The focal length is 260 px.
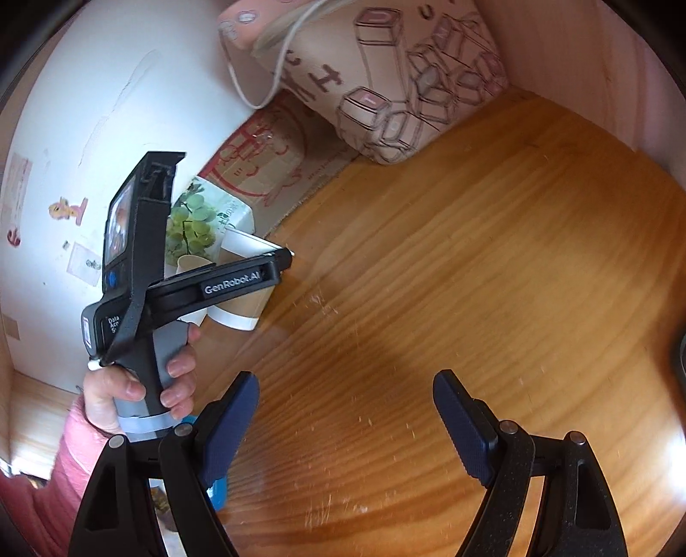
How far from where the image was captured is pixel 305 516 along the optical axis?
0.15 m

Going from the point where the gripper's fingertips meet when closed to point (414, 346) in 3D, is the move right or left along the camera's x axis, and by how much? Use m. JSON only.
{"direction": "right", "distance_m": 0.041}

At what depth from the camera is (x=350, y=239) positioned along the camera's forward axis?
221mm

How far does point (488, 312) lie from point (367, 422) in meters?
0.10

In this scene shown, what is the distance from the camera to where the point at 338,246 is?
0.746 ft

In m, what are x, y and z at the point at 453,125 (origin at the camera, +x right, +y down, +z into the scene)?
(0.102, -0.170, 0.197)

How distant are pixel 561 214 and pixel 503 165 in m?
0.06

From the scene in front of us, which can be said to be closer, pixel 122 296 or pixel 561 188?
pixel 122 296

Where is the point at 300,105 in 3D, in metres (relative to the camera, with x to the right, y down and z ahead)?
(-0.058, -0.245, 0.259)

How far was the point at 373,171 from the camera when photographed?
0.24 m

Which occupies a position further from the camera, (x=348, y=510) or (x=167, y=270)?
(x=167, y=270)

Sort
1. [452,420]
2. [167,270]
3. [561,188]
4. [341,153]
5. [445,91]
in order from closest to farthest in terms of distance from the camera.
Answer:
[452,420], [561,188], [445,91], [341,153], [167,270]

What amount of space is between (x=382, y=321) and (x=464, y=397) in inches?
3.82

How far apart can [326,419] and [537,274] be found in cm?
17.1

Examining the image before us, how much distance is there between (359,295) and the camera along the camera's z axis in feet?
0.65

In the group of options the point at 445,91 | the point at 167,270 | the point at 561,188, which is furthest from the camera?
the point at 167,270

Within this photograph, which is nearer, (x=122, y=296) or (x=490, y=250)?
(x=122, y=296)

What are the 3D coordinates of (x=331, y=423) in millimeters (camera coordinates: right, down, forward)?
(-11, 86, 174)

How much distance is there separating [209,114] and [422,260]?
11.56 inches

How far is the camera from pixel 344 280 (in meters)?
0.21

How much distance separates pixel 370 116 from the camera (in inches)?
6.87

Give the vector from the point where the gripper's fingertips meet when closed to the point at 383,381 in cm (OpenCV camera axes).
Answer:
(2.2, 1.4, 3.5)

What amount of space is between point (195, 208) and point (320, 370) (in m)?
0.28

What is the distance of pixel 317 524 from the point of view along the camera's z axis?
0.485 ft

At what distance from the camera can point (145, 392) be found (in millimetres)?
123

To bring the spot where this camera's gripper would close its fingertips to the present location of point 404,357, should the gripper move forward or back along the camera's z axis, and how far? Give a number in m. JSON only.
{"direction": "forward", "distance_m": 0.032}

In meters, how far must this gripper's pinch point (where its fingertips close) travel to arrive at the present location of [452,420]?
0.06
